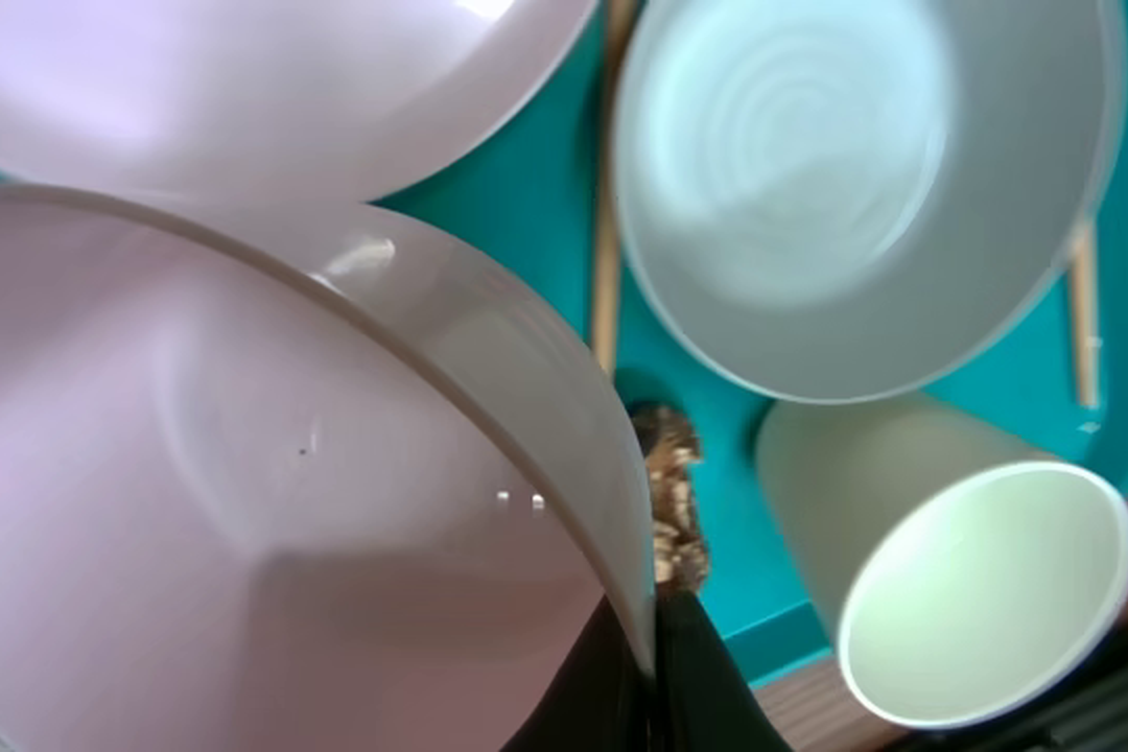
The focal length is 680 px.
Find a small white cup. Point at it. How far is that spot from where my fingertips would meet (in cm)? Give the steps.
Where the fingertips would meet: pixel (645, 618), depth ≈ 9.5 cm
Small white cup: pixel (991, 606), depth ≈ 17.0 cm
Ahead = object depth - fingertip depth = 17.0 - 9.5 = 7.5 cm
Right of the fingertips ≈ 8.6 cm
Down from the fingertips ≈ 2.4 cm
Straight-line distance = sqrt(ahead^2 + right^2 + down^2) = sqrt(7.5^2 + 8.6^2 + 2.4^2) = 11.7 cm
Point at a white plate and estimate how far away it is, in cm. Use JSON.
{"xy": [243, 101], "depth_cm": 15.5}
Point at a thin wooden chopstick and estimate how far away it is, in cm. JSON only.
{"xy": [604, 257], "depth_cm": 18.8}
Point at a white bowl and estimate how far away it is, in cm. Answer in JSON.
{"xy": [870, 143], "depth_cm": 18.9}
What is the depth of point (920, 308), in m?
0.189
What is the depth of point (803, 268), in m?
0.198
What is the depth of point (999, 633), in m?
0.170
